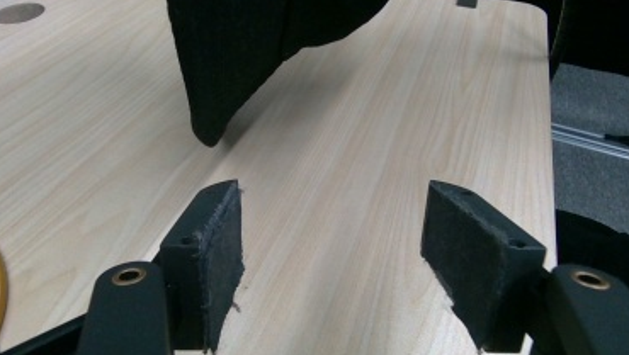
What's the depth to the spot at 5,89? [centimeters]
29.2 cm
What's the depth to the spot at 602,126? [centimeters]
135.2 cm
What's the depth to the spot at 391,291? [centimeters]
18.8 cm
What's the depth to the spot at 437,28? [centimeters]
38.4 cm
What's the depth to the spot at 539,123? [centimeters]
28.5 cm
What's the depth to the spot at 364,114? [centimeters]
28.5 cm
